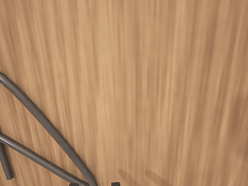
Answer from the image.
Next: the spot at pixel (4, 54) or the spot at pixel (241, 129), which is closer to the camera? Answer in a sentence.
In this photo, of the spot at pixel (4, 54) and the spot at pixel (241, 129), the one closer to the camera is the spot at pixel (241, 129).

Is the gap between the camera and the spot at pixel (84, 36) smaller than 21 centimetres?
yep

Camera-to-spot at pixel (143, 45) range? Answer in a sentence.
The depth at the spot at pixel (143, 45) is 12.4 centimetres.

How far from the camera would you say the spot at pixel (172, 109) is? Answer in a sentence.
The depth at the spot at pixel (172, 109) is 13.5 centimetres.

